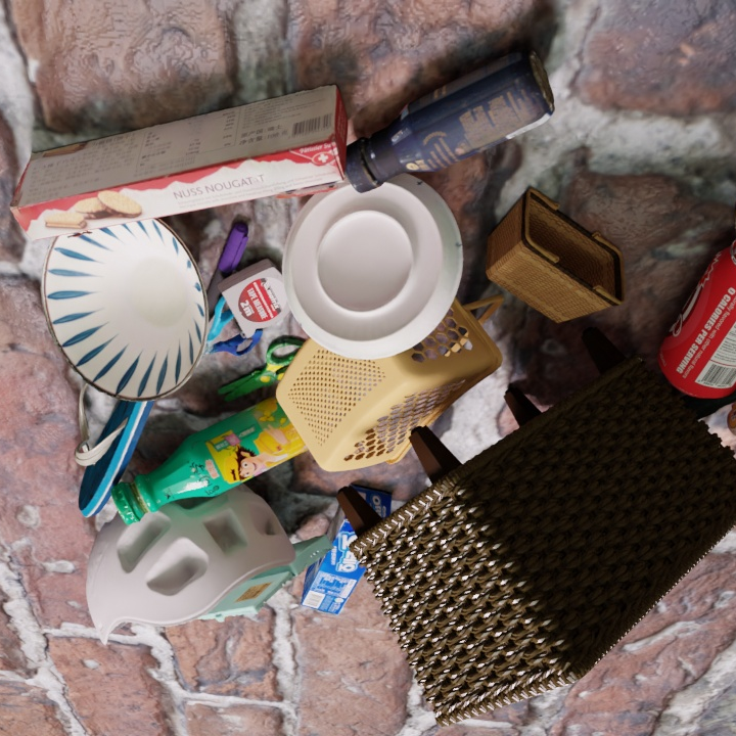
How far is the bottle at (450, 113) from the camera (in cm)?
70.3
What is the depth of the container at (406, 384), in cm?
86.7
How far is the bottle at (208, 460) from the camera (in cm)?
97.2
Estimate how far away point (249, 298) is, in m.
0.858
